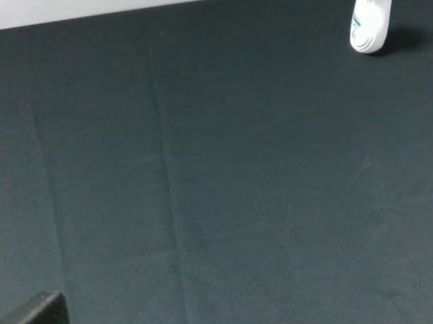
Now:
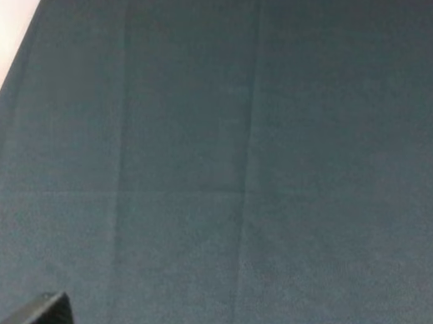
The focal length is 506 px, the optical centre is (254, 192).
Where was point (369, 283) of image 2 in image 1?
[296, 297]
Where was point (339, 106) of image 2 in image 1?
[241, 152]
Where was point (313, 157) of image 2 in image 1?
[228, 201]
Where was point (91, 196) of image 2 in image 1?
[41, 284]
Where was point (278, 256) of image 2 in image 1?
[217, 295]
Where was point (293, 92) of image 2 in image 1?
[199, 149]
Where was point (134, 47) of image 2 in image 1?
[48, 139]
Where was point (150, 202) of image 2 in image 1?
[96, 277]
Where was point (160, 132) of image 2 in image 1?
[90, 211]
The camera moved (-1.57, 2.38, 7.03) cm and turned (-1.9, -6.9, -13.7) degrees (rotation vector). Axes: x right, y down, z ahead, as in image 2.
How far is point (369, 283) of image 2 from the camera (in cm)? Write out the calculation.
Same point in image 1: (296, 297)
Lens distortion: small
Without the rotation = (296, 297) rotated by (1.9, 6.9, 13.7) degrees = (333, 295)
Shift in x = 333 - 369 = -36 px
Pixels from centre = 333 - 254 = 79 px
Depth = (focal length × move right - pixels from centre × move ahead) / shift = (506 × (-1.57) - 79 × 7.03) / (-36) = (-794.42 - 555.37) / (-36) = -1349.79 / (-36) = 37.5 cm
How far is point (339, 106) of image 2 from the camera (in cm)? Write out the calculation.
Same point in image 1: (241, 152)
Lens distortion: small
Without the rotation = (241, 152) rotated by (1.9, 6.9, 13.7) degrees = (314, 140)
Shift in y = 140 - 106 = 34 px
Pixels from centre = 140 - 192 = -52 px
Depth = (focal length × move down - pixels from centre × move ahead) / shift = (506 × 2.38 - (-52) × 7.03) / 34 = (1204.28 - (-365.56)) / 34 = 1569.84 / 34 = 46.2 cm
